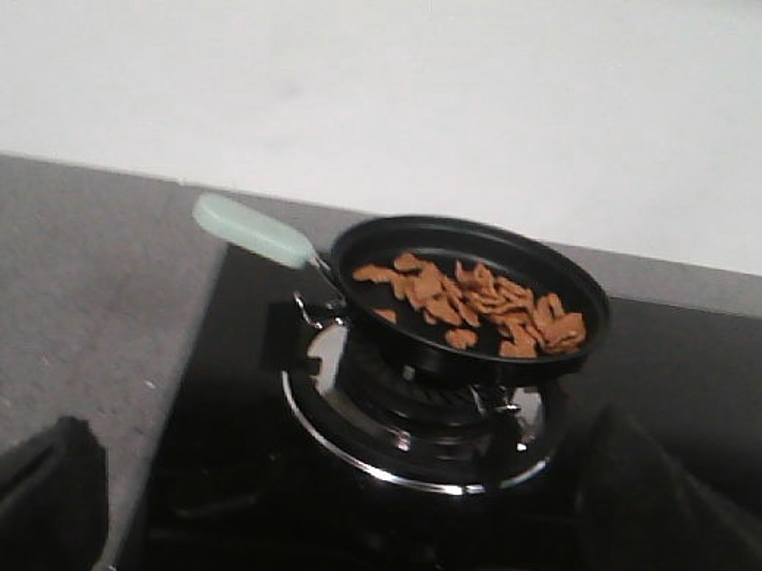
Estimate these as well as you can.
Depth estimate for the pale handle at 222,215, please.
=> 36.0 cm
Give me the longest visible dimension of the pale handle at 222,215.
=> 6.6 cm
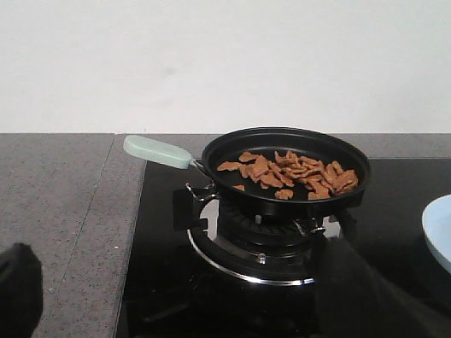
Depth estimate for the plate at 442,221, please.
=> 44.8 cm
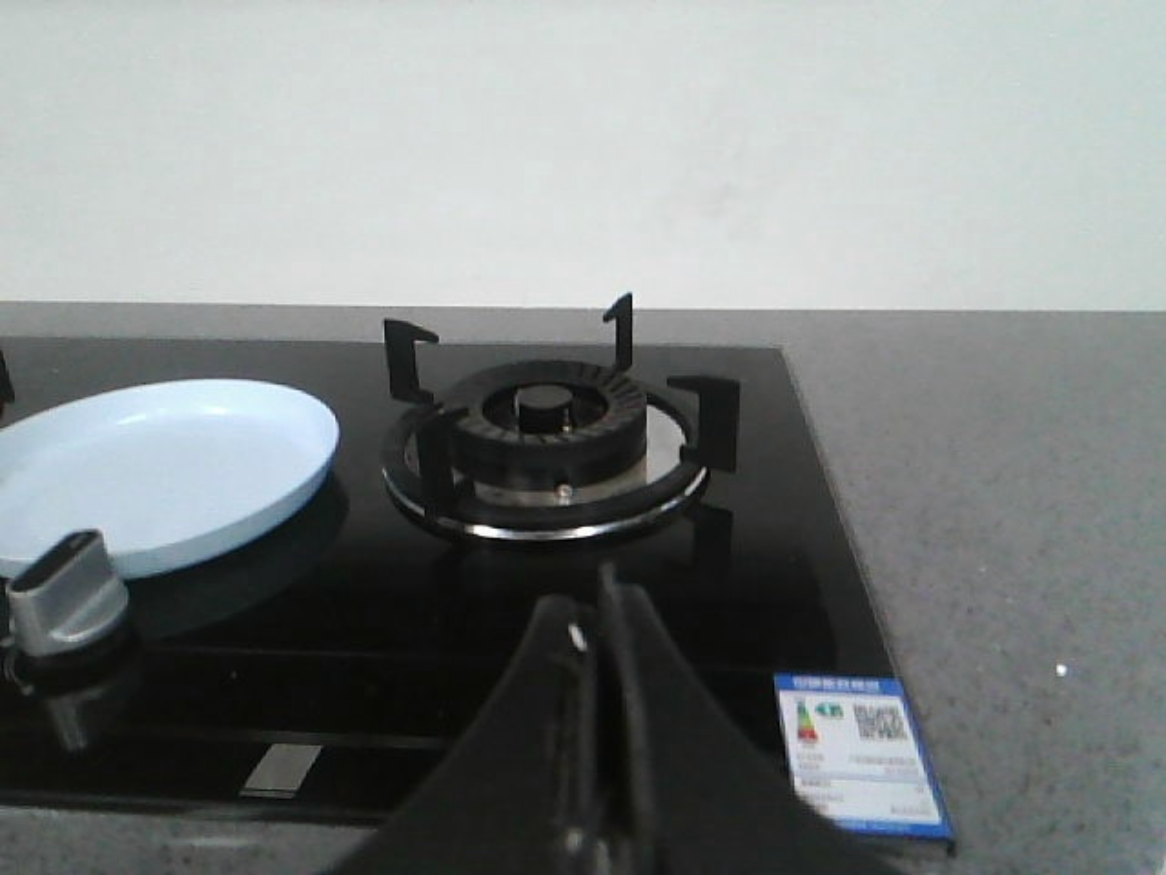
Depth estimate for the label sticker at 860,766, please.
=> 29.3 cm
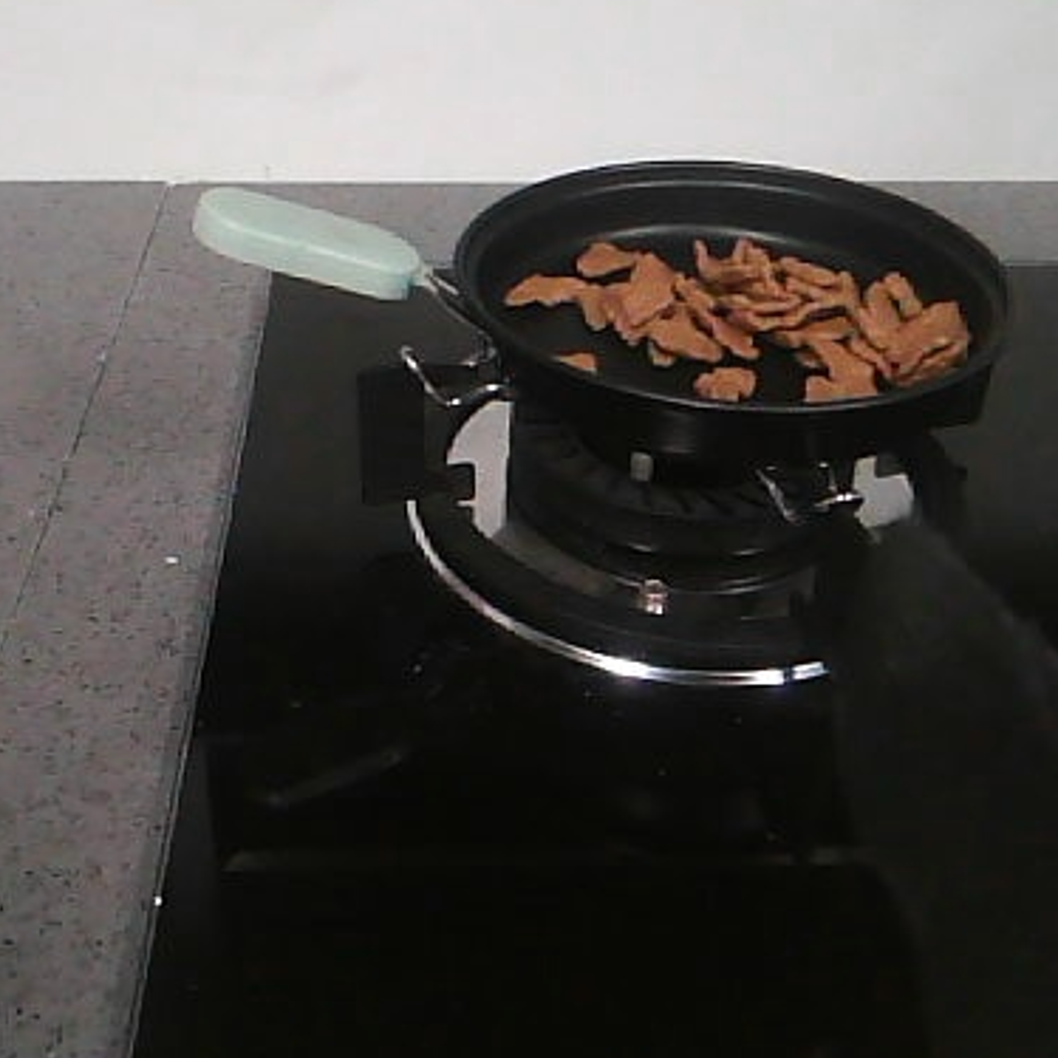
Depth estimate for the pale handle at 264,230, please.
=> 38.0 cm
